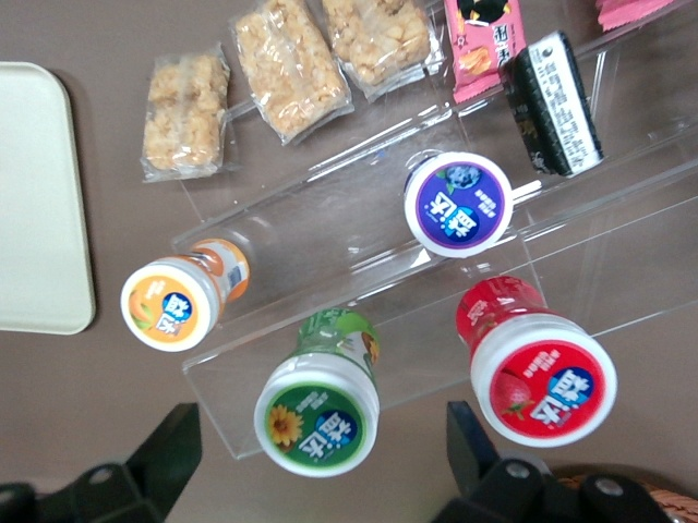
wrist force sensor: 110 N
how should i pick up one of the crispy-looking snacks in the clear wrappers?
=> gently, so it doesn't crumble
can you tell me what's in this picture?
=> a robot gripper is over a clear tiered rack with four white-lidded bottles and some wrapped snacks, with a pale tray off to the left.
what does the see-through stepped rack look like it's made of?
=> it looks like it's made of clear plastic.
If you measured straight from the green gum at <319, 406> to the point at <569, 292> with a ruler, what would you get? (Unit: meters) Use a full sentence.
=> distance from the green gum at <319, 406> to the point at <569, 292> is roughly 0.301 m
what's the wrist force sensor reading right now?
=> the wrist force sensor reads 110 N.
